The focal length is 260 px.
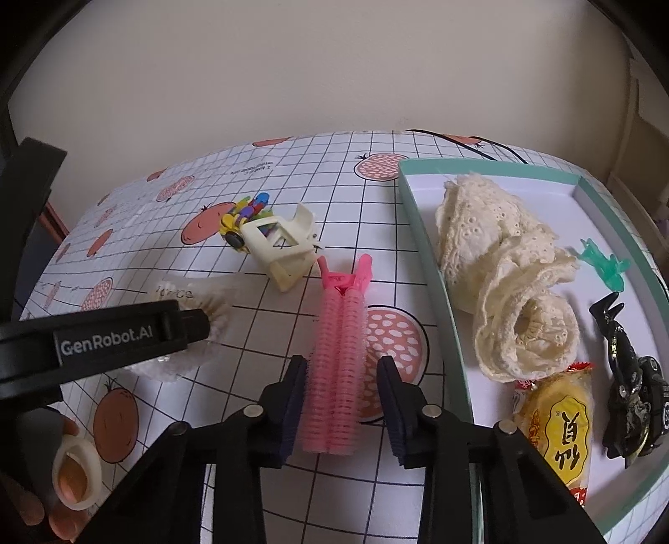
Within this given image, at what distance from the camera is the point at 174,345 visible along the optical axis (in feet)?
0.261

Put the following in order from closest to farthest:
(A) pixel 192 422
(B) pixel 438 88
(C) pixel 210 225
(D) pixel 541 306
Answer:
1. (D) pixel 541 306
2. (A) pixel 192 422
3. (C) pixel 210 225
4. (B) pixel 438 88

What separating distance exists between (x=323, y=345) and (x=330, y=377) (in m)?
0.016

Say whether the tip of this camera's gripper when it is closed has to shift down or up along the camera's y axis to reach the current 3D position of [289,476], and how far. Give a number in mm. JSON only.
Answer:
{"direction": "down", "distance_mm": 52}

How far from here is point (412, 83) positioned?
0.896 feet

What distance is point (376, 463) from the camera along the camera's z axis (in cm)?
10.2

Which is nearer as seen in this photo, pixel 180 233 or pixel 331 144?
pixel 180 233

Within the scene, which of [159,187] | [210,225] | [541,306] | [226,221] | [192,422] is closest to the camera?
[541,306]

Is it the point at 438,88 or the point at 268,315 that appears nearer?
the point at 268,315

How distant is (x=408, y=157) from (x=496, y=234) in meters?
0.202

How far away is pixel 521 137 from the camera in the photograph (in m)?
0.285

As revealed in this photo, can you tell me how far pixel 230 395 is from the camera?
0.131 m

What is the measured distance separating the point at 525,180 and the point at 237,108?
443mm

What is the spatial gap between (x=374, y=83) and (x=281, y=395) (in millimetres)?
411

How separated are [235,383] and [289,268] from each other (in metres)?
0.077

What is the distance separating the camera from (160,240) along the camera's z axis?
237 mm

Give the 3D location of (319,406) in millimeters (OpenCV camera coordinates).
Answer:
(-8, 49, 105)

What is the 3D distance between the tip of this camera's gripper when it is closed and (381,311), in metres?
0.042

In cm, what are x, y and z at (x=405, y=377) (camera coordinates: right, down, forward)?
(3.4, 4.2, 12.6)

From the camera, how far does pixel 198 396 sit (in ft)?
0.433

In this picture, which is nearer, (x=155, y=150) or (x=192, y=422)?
(x=192, y=422)

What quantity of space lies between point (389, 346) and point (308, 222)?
0.308 ft

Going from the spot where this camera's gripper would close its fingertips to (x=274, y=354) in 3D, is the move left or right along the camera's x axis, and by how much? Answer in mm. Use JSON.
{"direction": "left", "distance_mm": 38}

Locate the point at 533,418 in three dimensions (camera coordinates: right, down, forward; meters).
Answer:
(0.086, 0.054, 0.080)

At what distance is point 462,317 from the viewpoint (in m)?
0.136

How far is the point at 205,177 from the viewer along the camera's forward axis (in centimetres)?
31.5

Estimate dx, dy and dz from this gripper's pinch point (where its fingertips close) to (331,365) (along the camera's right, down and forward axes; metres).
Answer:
(-0.004, -0.004, -0.013)
